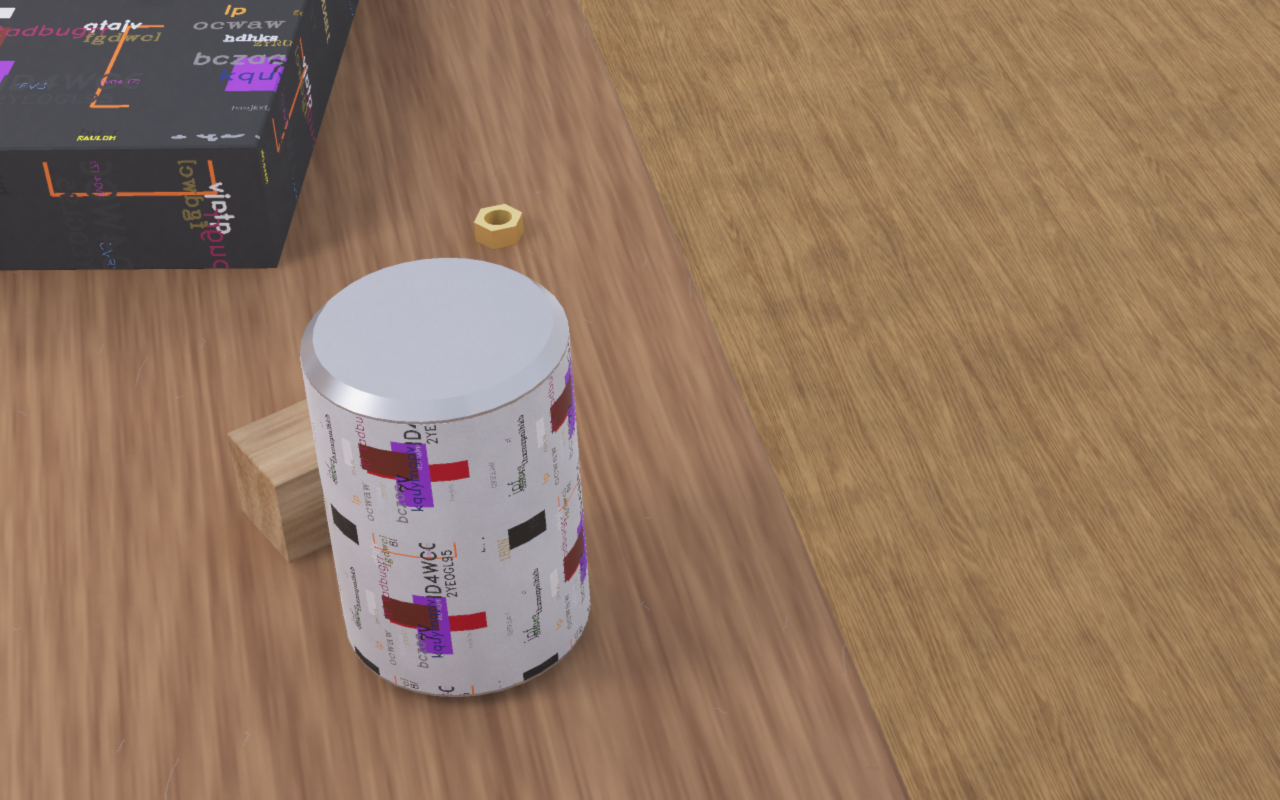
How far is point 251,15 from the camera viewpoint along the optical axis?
0.890 m

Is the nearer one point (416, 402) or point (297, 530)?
point (416, 402)

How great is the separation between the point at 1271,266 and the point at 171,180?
1778 millimetres

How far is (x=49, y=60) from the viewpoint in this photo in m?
0.868

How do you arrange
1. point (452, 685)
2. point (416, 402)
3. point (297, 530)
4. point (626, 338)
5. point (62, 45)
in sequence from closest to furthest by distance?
point (416, 402), point (452, 685), point (297, 530), point (626, 338), point (62, 45)

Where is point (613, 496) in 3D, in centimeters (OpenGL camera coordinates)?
(-0.9, -3.1, -73.5)

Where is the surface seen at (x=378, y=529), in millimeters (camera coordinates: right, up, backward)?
(-72, -36, -627)

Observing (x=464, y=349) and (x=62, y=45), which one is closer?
(x=464, y=349)

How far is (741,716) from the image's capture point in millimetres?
656

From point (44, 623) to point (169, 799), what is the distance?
0.089m

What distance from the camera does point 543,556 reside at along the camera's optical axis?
643 mm

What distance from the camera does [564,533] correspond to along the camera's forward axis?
0.648 meters

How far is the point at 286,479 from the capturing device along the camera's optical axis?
69.8 centimetres

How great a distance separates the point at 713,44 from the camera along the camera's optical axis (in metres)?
2.818

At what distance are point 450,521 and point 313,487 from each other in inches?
3.91

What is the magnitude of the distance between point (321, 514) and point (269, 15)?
0.851 ft

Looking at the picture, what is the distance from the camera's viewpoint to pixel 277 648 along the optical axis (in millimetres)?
686

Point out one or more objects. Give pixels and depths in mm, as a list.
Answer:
- can [450, 473]: 610 mm
